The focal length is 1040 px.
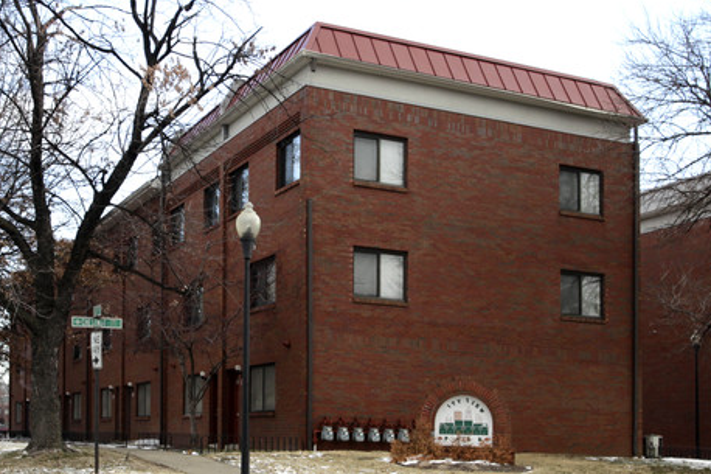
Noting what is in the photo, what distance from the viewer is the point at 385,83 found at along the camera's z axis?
1055 inches

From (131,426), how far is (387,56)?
20253 mm

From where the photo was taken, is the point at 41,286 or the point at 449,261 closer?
the point at 41,286

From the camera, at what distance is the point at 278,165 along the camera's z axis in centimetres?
2760

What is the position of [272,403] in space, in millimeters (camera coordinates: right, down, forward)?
(-2171, 4339, 27166)

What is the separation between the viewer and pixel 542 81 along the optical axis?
29.7 meters

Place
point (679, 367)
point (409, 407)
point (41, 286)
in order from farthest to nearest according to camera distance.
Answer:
point (679, 367) > point (409, 407) > point (41, 286)

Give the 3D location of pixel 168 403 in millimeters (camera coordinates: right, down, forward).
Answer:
(-6422, 5700, 35653)

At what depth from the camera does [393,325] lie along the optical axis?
26239 mm

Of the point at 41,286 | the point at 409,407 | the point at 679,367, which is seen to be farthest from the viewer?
the point at 679,367

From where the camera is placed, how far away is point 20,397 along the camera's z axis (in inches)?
2422

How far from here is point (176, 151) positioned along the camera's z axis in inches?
998

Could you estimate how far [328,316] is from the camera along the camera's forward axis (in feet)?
83.0

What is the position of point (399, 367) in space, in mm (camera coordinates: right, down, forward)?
(1111, 3276, 26158)

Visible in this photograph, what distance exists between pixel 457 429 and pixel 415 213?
5.66 meters

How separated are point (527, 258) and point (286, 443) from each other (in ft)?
27.8

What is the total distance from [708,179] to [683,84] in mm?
2671

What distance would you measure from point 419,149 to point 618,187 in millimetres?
7103

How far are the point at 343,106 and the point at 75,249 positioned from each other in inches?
320

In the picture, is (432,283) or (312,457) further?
(432,283)

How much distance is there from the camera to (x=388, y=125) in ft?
87.9

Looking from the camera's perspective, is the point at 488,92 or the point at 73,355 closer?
the point at 488,92

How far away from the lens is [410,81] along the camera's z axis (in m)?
27.2
